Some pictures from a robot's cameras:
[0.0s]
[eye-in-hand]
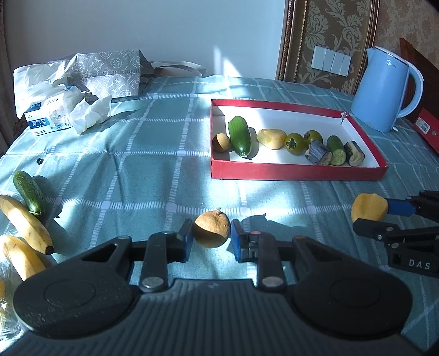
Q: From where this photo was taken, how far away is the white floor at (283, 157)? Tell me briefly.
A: 30.7 centimetres from the camera.
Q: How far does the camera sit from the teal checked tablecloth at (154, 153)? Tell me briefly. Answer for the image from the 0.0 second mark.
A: Looks like 30.9 centimetres.
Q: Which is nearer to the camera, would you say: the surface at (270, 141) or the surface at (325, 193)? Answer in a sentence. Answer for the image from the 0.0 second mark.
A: The nearer one is the surface at (325, 193).
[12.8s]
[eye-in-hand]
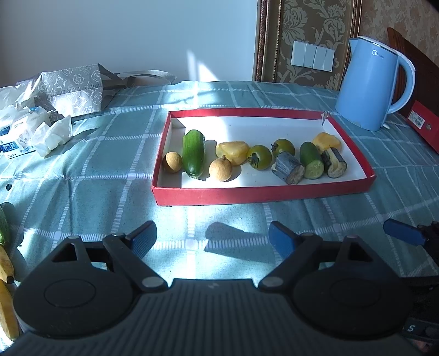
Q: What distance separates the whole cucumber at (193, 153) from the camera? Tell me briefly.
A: About 26.2 centimetres from the camera.
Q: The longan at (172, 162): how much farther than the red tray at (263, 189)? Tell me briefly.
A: Close to 3.9 centimetres.
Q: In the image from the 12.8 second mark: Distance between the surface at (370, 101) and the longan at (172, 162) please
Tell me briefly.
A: Estimated: 47.5 centimetres.
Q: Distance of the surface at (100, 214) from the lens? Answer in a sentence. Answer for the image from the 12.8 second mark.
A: The camera is 22.2 centimetres from the surface at (100, 214).
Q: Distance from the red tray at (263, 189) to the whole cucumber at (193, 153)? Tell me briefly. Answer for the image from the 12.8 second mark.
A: Somewhere around 10.0 centimetres.
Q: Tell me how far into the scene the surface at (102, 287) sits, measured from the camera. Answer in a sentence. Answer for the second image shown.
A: It's about 5.1 centimetres away.
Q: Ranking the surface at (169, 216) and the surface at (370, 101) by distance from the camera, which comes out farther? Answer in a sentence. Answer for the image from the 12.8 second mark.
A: The surface at (370, 101), it's more distant.
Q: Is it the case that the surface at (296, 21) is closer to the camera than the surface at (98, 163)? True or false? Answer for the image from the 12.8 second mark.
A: False.
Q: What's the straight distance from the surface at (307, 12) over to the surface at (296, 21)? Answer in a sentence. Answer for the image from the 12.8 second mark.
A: They're about 5.8 centimetres apart.
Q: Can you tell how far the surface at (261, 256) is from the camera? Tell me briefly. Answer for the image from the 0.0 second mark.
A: Maybe 7.6 centimetres.
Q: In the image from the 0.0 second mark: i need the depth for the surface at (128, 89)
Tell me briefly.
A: 42.9 centimetres, roughly.
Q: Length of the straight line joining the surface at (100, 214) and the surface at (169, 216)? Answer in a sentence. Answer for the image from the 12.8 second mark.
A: I get 8.8 centimetres.
